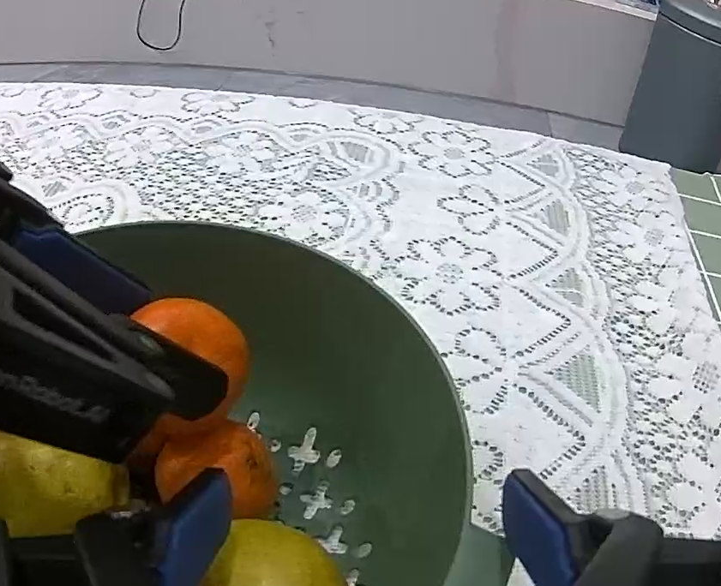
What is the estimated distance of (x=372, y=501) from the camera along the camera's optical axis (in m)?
0.22

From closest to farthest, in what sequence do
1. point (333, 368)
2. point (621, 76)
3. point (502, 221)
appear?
point (333, 368) → point (502, 221) → point (621, 76)

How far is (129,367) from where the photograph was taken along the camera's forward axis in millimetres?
118

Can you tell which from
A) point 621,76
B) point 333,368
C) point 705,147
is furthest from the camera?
point 621,76

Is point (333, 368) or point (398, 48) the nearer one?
point (333, 368)

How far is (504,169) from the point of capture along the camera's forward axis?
0.45m

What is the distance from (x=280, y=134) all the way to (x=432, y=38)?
1.11 meters

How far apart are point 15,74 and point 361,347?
1.75 m

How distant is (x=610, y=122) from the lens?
4.882ft

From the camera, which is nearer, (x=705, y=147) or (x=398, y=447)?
(x=398, y=447)

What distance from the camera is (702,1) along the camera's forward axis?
1189mm

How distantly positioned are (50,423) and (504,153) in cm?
41.8

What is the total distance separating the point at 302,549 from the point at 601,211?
0.34 metres

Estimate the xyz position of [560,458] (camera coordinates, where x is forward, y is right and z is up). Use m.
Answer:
(0.264, 0.087, -0.071)

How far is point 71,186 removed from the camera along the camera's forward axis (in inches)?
15.72

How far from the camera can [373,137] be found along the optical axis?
0.47m

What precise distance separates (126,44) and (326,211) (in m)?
1.41

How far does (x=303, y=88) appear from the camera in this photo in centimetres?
149.0

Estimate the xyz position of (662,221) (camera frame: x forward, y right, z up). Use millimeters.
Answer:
(404, 205, 51)

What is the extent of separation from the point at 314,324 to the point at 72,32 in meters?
1.65

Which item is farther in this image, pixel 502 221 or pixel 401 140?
pixel 401 140

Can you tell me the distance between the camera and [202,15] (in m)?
1.46

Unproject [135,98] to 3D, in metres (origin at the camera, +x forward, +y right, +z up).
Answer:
(0.502, -0.189, 0.166)
